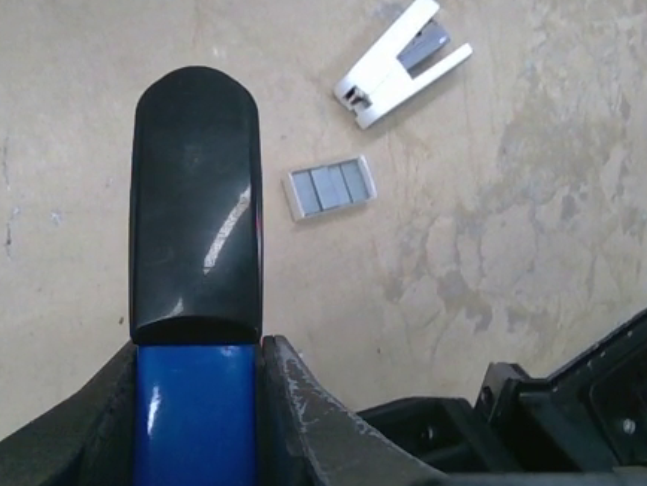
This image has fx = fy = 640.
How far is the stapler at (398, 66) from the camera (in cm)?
41.7
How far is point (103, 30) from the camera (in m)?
0.39
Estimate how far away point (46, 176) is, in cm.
36.3
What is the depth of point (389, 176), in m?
0.43
